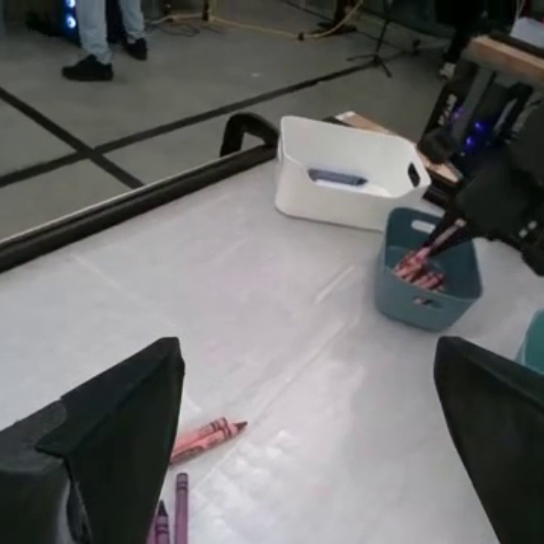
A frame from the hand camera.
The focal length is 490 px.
Operator: How far away is the small blue-grey bin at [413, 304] from the hand's fingertips?
a: 0.44 metres b: 0.24 metres
Robot: a
